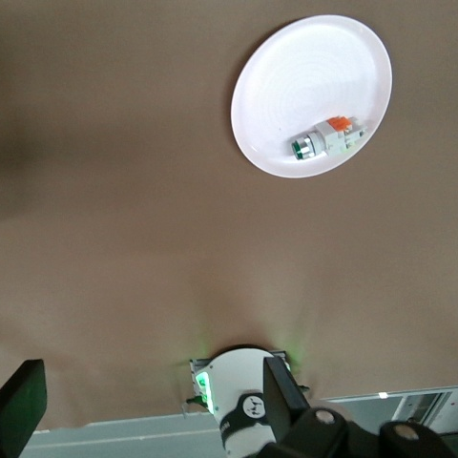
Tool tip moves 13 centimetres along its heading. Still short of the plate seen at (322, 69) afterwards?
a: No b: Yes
b
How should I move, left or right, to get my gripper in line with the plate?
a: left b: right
b
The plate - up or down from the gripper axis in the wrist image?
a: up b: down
a
